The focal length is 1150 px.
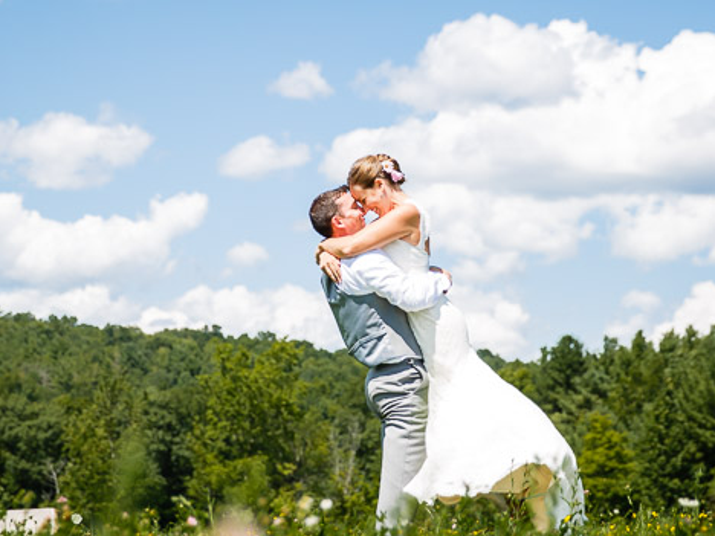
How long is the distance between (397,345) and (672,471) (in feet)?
137

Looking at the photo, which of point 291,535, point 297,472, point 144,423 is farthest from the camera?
point 144,423

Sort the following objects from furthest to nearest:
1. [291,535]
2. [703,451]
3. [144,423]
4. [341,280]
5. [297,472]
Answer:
[144,423]
[297,472]
[703,451]
[341,280]
[291,535]

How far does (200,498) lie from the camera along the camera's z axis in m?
43.6

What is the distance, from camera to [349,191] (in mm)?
8047

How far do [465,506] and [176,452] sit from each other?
67.6 metres

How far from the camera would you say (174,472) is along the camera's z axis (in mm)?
73091

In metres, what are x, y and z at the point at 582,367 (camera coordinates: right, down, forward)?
(15.58, 6.86, 78.94)

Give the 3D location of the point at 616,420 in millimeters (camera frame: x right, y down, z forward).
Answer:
(15481, 9127, 68191)

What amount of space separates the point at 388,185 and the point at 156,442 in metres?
66.1

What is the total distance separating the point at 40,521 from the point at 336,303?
9.63ft

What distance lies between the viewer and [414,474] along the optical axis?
752 cm

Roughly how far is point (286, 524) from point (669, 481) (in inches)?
1688

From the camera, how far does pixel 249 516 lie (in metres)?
4.52

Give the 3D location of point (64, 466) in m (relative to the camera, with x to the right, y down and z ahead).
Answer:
(-19.32, 13.14, 76.97)

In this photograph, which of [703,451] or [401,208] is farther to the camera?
[703,451]

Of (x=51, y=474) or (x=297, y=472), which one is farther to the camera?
(x=51, y=474)

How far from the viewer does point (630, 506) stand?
268 inches

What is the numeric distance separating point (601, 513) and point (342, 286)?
2262mm

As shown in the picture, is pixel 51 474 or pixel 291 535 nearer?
pixel 291 535

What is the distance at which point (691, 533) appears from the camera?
17.7 ft

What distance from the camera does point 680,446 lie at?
4695 centimetres

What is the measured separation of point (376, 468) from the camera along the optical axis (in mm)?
67142
